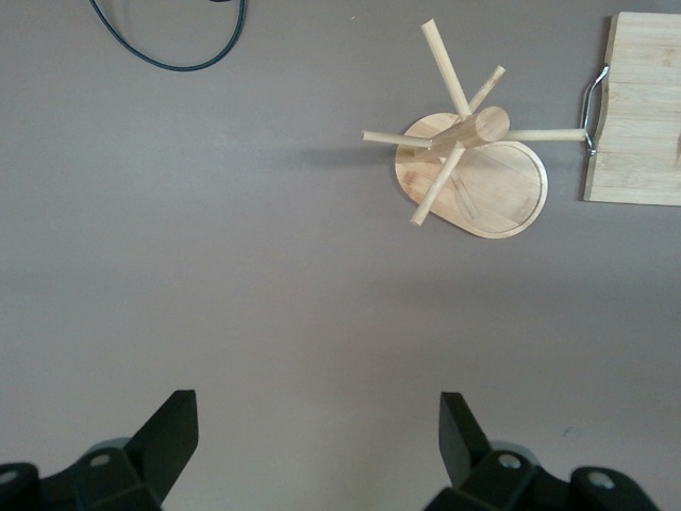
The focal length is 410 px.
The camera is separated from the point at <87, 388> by 64 cm.
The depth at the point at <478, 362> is 62 cm.
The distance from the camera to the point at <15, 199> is 59 cm.
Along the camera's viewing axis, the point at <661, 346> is 61 cm out.
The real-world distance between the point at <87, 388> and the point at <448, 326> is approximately 57 cm.
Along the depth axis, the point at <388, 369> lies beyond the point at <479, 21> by 9 cm.
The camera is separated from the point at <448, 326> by 61 cm.
